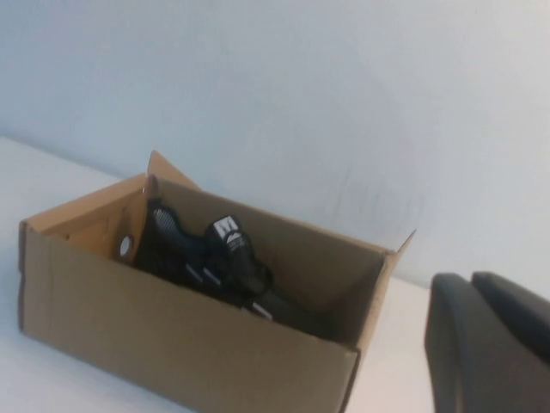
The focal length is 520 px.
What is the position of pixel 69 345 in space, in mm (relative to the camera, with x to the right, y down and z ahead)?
(-188, 126, 495)

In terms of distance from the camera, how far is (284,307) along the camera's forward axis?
1.816 feet

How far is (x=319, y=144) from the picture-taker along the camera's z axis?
2.619 feet

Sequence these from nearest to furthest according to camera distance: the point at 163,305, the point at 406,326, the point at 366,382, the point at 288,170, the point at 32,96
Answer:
the point at 163,305 → the point at 366,382 → the point at 406,326 → the point at 288,170 → the point at 32,96

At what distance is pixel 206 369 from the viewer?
0.439 meters

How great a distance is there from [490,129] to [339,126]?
207mm

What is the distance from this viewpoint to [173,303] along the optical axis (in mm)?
427

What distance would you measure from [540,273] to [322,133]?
36.9 cm

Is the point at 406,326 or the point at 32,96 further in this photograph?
the point at 32,96

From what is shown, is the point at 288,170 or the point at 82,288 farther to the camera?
the point at 288,170

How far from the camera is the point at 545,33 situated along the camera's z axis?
0.642 m

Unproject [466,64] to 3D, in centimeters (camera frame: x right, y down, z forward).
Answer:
(26.1, -19.4, 68.5)

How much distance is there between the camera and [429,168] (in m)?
0.748

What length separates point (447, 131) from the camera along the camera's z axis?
2.368 feet

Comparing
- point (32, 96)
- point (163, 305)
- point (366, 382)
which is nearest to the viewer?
point (163, 305)

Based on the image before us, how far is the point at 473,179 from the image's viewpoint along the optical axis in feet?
2.399

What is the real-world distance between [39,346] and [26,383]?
0.052 meters

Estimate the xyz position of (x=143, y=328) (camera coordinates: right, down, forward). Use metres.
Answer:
(-0.107, 0.100, 0.449)

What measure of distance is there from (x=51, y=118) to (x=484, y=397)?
104.1 cm

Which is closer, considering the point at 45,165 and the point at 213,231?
the point at 213,231

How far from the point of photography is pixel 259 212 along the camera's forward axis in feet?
2.013

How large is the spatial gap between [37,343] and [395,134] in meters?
0.533

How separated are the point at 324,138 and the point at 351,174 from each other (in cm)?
6.9
